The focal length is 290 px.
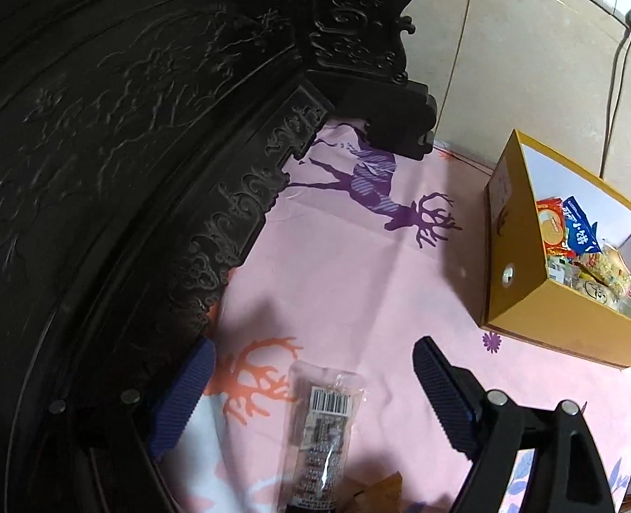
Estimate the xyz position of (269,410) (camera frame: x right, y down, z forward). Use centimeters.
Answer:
(-4.2, 14.1, 23.3)

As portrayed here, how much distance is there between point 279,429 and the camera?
0.23 m

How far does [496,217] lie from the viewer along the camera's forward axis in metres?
0.30

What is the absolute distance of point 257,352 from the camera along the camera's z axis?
25.8 centimetres

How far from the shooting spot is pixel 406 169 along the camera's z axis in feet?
1.30

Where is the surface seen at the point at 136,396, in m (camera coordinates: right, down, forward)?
(-0.056, 0.044, 0.069)

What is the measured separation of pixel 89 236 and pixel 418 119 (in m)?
0.40

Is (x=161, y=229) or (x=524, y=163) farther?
(x=524, y=163)

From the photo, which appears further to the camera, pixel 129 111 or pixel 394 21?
pixel 394 21

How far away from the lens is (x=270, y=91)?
0.29 m

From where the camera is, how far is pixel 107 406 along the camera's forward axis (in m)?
0.06

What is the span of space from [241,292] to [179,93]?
0.643 ft

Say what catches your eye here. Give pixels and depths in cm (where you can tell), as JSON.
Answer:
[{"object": "pink cloth", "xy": [360, 268], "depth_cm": 31.2}, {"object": "long clear-wrapped dark snack bar", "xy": [320, 449]}, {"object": "yellow box", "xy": [513, 263], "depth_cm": 23.4}]

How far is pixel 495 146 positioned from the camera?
1.313ft

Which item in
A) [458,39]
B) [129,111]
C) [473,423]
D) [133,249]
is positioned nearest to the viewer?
[473,423]

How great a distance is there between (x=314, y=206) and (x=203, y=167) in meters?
0.16

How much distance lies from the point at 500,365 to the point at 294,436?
8.97 inches

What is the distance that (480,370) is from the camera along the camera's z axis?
249 millimetres
